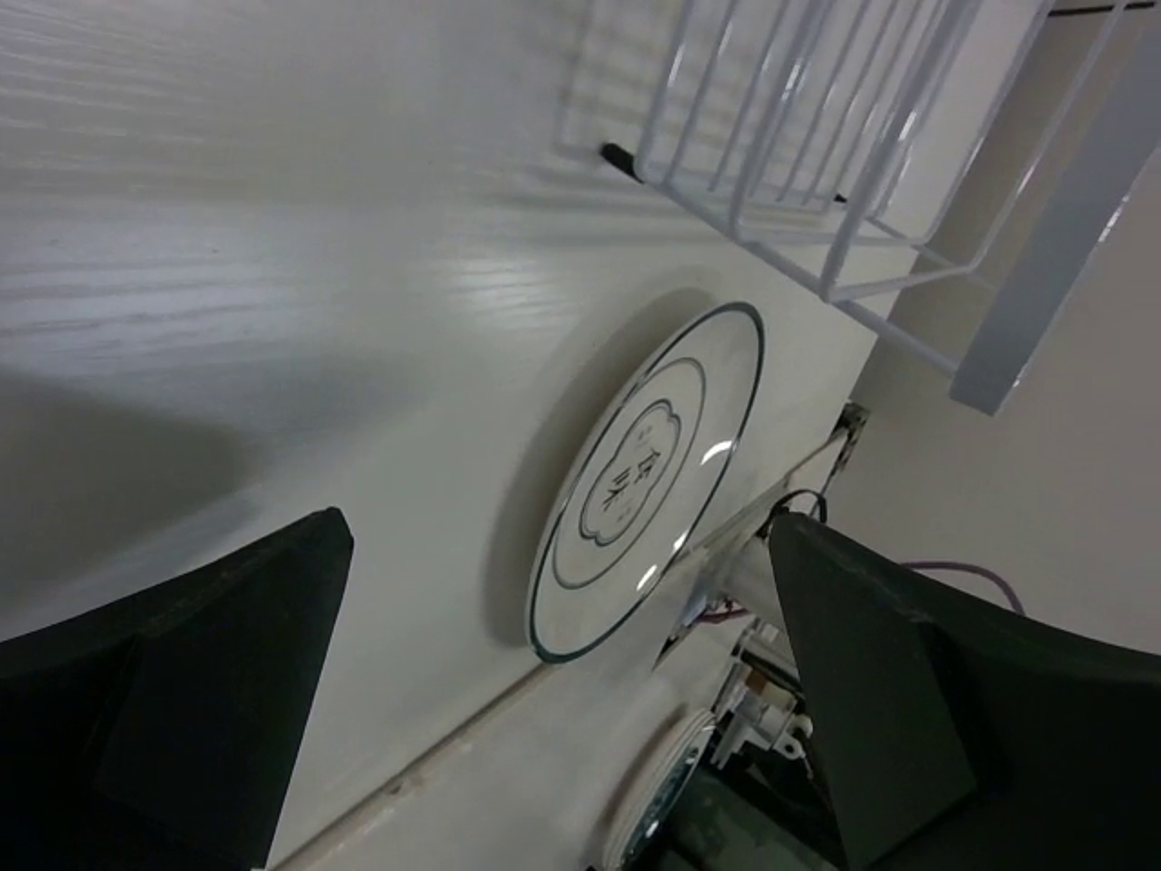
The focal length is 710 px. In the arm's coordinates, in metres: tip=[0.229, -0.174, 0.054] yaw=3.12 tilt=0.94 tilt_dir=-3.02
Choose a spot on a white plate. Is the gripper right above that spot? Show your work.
White plate: pixel (650, 463)
Spot straight below the gripper: (379, 424)
Offset right in the image ≈ 0.137 m
Offset up in the image ≈ -0.126 m
Image right, in the arm's axes = (cos(yaw), sin(yaw)) = (cos(3.12), sin(3.12)) = (-1.000, 0.022)
Image up, in the arm's axes = (-sin(yaw), cos(yaw)) = (-0.022, -1.000)
Move = offset right × image right + offset up × image up = 0.137 × (-1.000, 0.022) + (-0.126) × (-0.022, -1.000) = (-0.134, 0.129) m
Goal = tip + move = (0.229, -0.174) + (-0.134, 0.129) = (0.095, -0.045) m
Length of the move = √((-0.134)² + 0.129²) = 0.186 m
Lined up (within 0.02 m)? 0.186 ≥ 0.02, so no
